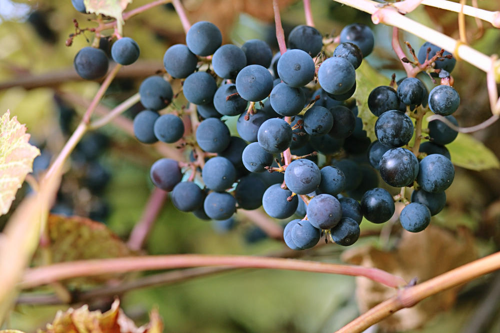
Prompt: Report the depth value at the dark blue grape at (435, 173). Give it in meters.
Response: That's 0.267 m.

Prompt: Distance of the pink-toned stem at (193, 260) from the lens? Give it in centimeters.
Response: It's about 25.9 cm away.

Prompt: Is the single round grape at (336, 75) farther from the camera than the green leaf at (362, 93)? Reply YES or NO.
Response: NO.

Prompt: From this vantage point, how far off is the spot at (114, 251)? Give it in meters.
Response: Depth: 0.391 m.

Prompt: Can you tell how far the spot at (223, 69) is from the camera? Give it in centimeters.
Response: Around 28.1 cm.

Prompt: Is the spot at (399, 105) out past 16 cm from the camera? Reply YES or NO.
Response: YES.

